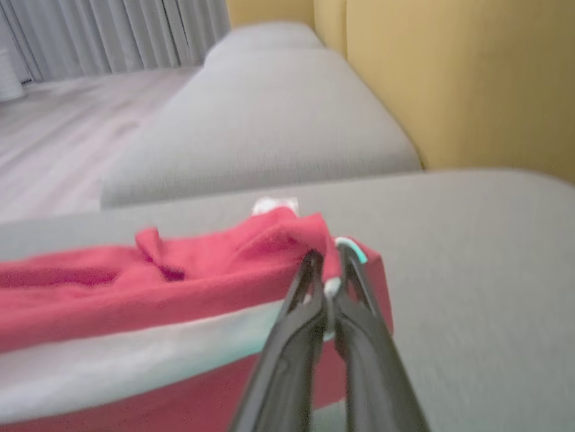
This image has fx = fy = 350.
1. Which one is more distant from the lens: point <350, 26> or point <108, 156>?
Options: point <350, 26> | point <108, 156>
point <108, 156>
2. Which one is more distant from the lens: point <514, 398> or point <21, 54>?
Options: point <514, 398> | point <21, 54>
point <21, 54>
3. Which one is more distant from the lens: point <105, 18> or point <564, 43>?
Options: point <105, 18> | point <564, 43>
point <105, 18>
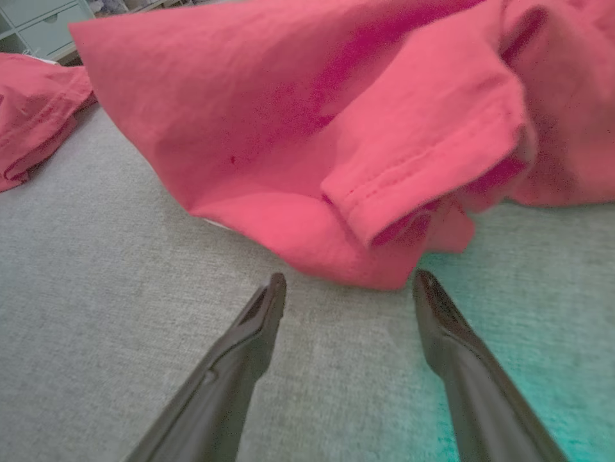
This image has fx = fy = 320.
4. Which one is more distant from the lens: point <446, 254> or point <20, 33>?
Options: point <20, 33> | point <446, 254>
point <20, 33>
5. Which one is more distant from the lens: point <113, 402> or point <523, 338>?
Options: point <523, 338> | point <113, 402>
point <113, 402>
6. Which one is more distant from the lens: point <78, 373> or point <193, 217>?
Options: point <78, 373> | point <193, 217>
point <193, 217>
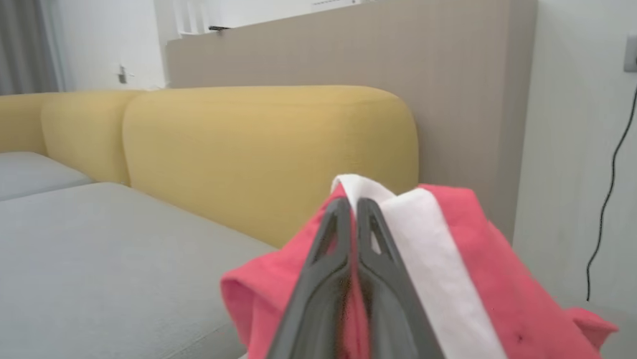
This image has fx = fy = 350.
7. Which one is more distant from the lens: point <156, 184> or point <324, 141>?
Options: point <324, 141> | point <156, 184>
point <156, 184>
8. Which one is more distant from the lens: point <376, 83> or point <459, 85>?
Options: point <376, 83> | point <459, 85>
point <376, 83>
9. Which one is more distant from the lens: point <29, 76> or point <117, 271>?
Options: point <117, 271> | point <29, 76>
point <29, 76>
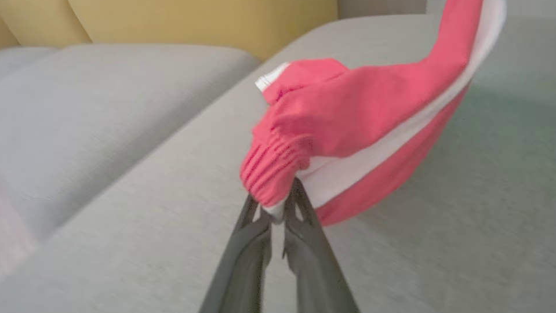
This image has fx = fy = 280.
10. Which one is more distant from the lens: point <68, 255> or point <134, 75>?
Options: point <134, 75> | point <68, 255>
point <134, 75>
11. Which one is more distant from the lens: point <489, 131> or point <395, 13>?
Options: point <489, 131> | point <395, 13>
point <395, 13>
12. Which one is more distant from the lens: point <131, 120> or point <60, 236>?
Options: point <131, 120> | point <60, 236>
point <131, 120>
